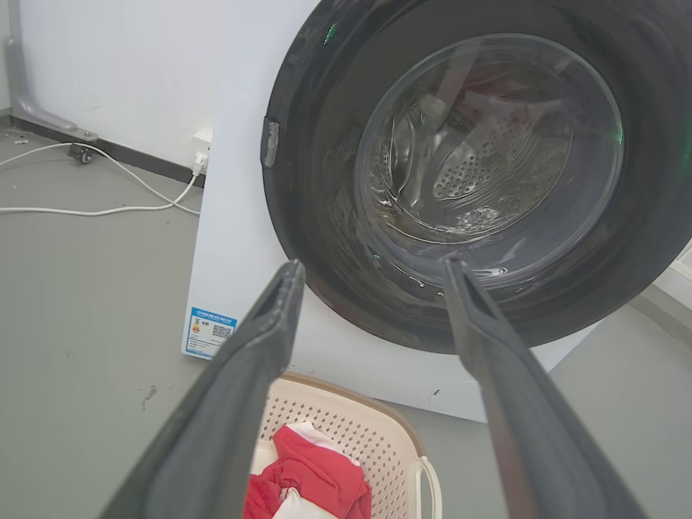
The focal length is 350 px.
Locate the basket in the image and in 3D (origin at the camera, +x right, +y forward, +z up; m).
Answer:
[376,433], at (0.047, 0.542, -0.266)

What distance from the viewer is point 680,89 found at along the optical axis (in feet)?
0.947

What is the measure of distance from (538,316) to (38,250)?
0.957 meters

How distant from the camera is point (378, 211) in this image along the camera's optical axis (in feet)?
1.521

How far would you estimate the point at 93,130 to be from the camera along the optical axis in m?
1.076

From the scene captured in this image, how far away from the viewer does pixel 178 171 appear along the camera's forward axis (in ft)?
3.742

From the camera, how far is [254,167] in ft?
1.387

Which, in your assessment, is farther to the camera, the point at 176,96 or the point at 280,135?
the point at 176,96

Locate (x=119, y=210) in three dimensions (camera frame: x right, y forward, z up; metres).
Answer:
(-0.580, 0.948, 0.126)

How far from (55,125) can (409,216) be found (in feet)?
3.630

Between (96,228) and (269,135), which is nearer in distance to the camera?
(269,135)

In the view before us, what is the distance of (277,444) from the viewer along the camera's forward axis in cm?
55.2

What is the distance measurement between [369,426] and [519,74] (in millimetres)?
513

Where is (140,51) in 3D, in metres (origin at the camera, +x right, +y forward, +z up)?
(-0.536, 0.932, 0.542)

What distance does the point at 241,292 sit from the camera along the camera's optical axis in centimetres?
54.5

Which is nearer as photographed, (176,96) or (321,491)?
(321,491)

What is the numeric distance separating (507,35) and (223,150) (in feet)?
1.066

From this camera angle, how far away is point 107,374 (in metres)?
0.613
